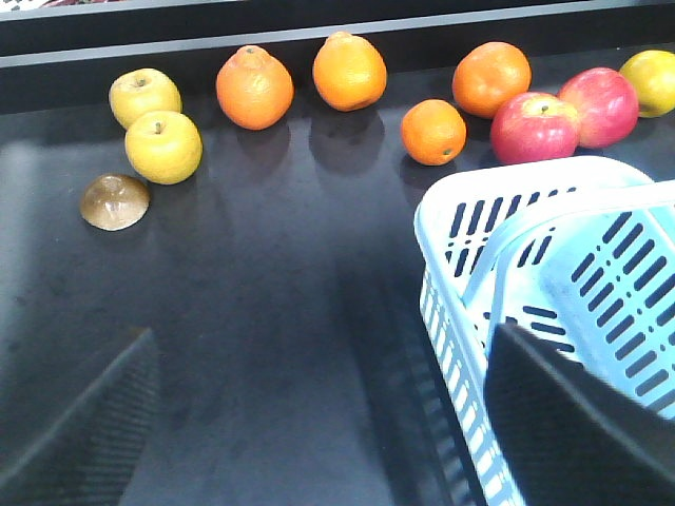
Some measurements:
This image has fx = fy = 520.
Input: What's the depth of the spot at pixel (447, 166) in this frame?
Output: 63.9 cm or so.
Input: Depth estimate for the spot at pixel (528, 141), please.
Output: Its depth is about 57.1 cm.
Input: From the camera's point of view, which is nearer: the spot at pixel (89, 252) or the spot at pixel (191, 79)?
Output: The closer one is the spot at pixel (89, 252).
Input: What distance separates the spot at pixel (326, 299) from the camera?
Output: The depth is 52.1 cm.
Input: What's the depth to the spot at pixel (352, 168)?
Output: 63.5 cm.
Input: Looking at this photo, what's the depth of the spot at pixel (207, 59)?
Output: Depth: 67.5 cm.
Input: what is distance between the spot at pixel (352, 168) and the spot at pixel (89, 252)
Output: They're about 30.8 cm apart.
